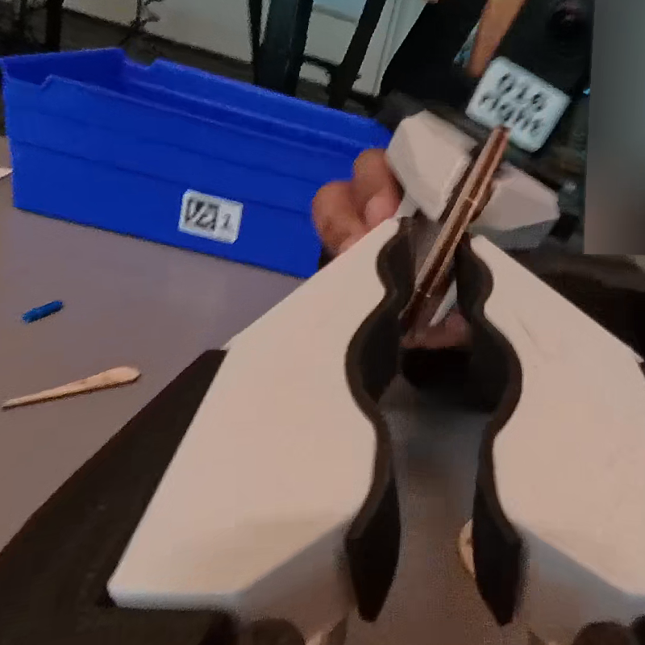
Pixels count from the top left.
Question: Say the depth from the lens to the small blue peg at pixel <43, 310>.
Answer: Around 38.8 cm.

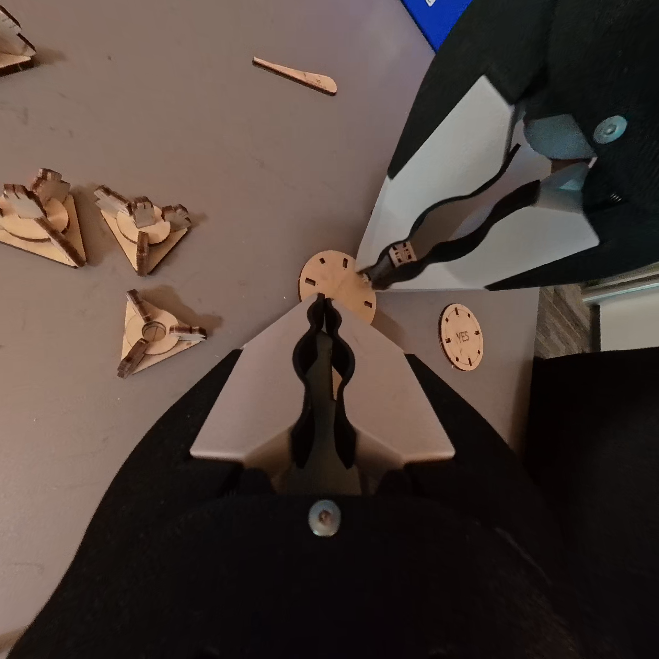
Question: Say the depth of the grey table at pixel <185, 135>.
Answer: Around 13.3 cm.

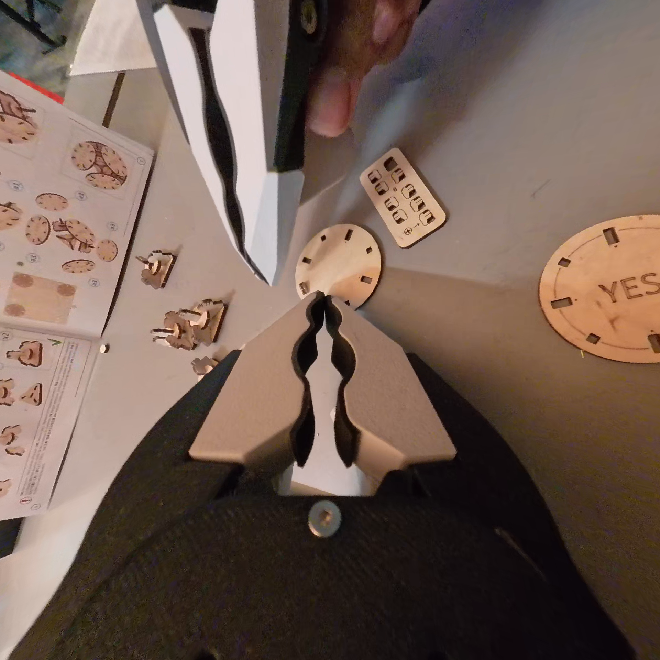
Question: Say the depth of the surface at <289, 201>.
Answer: Around 10.7 cm.

